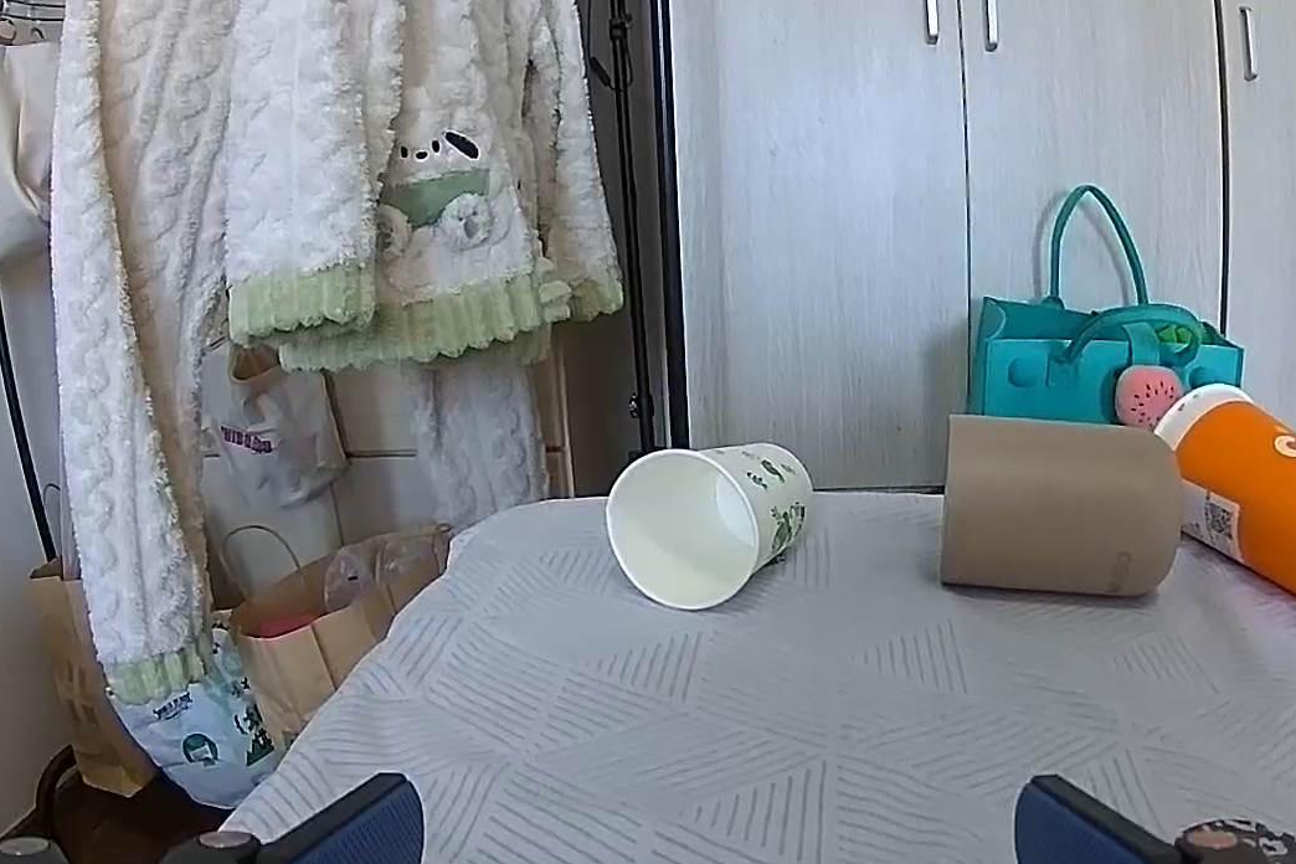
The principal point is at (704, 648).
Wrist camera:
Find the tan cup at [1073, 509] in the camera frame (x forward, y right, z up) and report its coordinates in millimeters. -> (361, 150, 23)
